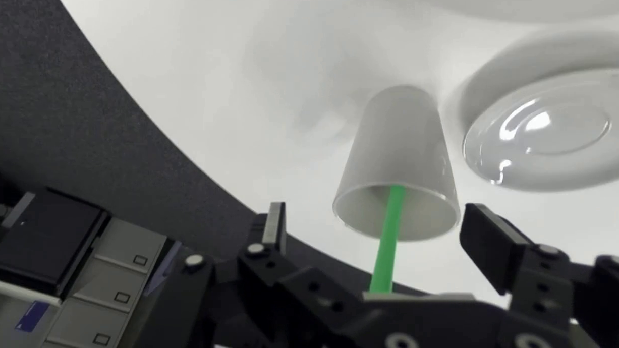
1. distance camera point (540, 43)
I'd estimate 9.2 in.
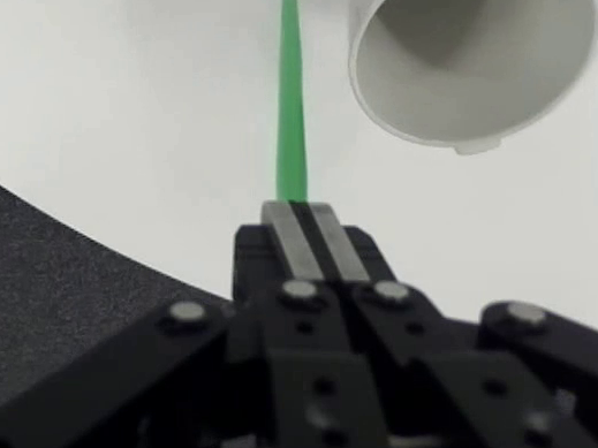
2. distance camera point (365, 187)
I'd estimate 19.4 in.
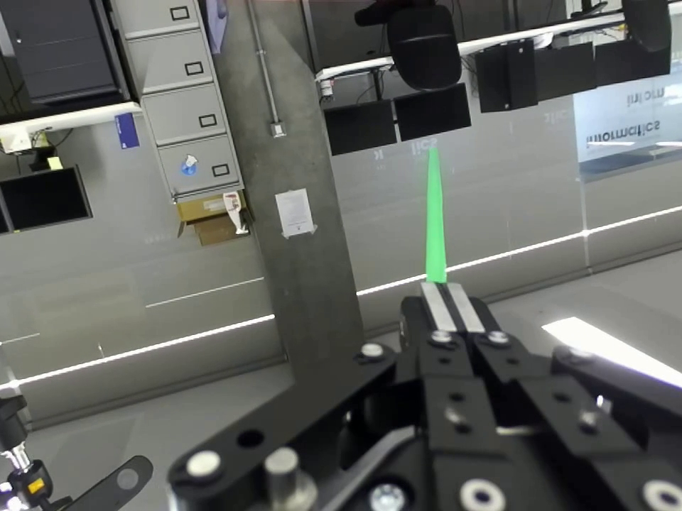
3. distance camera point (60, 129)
I'd estimate 129.7 in.
